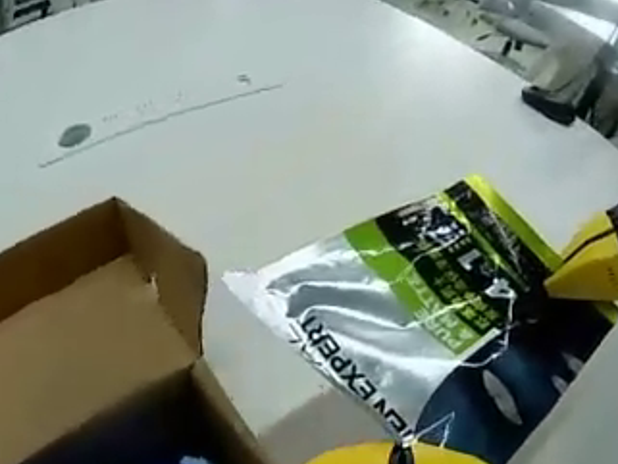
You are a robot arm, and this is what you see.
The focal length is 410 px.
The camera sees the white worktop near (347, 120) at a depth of 0.432 meters.
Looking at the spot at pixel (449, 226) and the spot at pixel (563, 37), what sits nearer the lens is the spot at pixel (449, 226).
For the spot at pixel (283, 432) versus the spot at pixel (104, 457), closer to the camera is the spot at pixel (104, 457).
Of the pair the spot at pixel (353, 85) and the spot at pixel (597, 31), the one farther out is the spot at pixel (597, 31).
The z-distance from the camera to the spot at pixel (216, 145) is 0.379 meters.
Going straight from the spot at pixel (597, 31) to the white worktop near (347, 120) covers 1.962 meters.
